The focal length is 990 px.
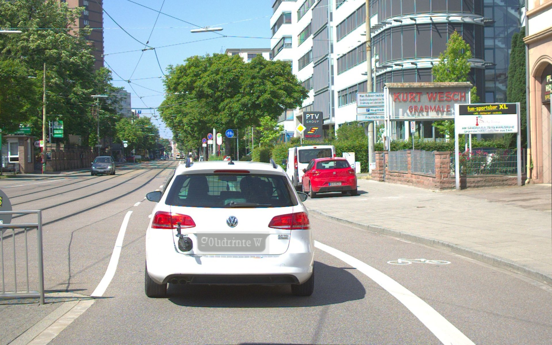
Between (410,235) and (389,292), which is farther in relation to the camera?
(410,235)

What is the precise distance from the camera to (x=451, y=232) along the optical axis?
716 inches

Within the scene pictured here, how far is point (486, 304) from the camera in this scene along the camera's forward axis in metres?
10.1

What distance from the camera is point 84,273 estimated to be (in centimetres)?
1277

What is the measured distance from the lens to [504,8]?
7487 centimetres

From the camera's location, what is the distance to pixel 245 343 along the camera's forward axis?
7.95 meters

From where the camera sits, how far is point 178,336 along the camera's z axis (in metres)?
8.25

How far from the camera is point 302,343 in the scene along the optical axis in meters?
7.96

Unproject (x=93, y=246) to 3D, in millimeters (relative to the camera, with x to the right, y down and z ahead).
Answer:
(-3101, 1310, 16854)

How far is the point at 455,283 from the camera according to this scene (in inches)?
458

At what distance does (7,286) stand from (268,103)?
204 ft

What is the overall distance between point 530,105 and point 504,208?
38.6 ft

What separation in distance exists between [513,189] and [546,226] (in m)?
13.1

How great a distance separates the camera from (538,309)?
9.79m

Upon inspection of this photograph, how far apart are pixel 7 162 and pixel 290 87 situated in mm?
22315

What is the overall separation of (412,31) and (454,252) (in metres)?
55.3

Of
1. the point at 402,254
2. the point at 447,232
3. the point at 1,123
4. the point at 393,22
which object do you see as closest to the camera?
the point at 402,254

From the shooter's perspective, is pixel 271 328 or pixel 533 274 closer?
pixel 271 328

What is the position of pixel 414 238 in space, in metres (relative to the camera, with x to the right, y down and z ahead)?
(2.59, 1.28, 18.20)

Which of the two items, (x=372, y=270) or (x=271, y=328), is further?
(x=372, y=270)

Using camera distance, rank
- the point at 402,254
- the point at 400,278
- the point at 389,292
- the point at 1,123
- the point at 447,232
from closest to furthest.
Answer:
1. the point at 389,292
2. the point at 400,278
3. the point at 402,254
4. the point at 447,232
5. the point at 1,123

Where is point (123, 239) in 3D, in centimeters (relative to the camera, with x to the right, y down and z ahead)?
(-275, 127, 1800)

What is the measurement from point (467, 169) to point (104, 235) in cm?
1736
